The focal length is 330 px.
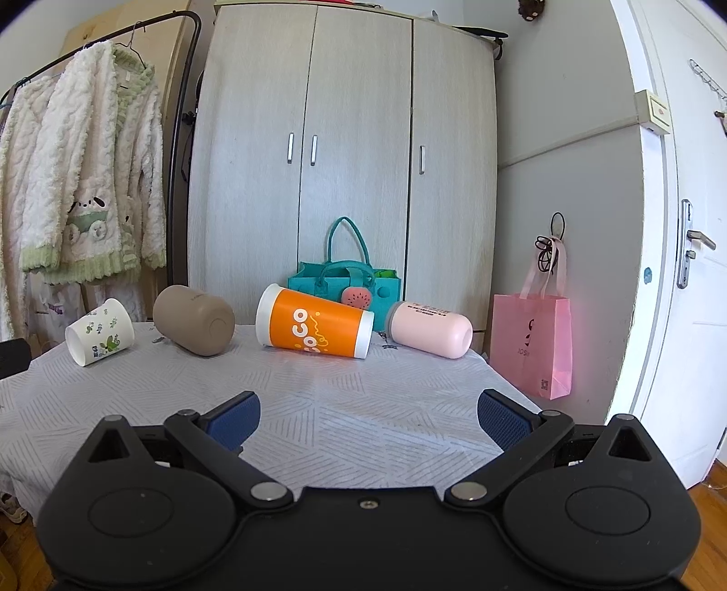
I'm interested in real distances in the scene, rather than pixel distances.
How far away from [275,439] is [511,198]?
1158 mm

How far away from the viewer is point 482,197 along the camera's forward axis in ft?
3.651

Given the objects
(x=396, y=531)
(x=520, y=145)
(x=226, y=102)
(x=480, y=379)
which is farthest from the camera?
(x=520, y=145)

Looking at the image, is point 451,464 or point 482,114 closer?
point 451,464

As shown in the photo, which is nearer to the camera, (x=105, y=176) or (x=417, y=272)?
(x=105, y=176)

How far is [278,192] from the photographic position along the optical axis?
951mm

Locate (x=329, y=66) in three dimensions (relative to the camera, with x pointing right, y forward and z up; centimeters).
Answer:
(-12.0, 87.8, 81.9)

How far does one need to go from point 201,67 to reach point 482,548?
159.2 cm

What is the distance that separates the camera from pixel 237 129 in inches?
34.21

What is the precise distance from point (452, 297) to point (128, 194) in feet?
3.596

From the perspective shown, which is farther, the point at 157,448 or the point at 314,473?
the point at 314,473

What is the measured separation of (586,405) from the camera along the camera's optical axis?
69.9 centimetres

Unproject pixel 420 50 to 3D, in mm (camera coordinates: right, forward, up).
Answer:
(196, 923, 959)

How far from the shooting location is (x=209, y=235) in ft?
3.049

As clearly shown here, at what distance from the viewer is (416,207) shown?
1062 mm

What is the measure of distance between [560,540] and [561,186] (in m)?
1.018

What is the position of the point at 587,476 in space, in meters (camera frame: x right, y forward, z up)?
(0.044, 0.052, -0.032)

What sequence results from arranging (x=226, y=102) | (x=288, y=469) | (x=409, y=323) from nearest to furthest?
1. (x=288, y=469)
2. (x=409, y=323)
3. (x=226, y=102)

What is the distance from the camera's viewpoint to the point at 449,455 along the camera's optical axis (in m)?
0.230

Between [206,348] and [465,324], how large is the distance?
0.322 m

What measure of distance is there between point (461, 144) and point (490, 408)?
116.8 cm

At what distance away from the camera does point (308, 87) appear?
0.885 meters

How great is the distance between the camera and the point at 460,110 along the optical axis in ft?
3.330
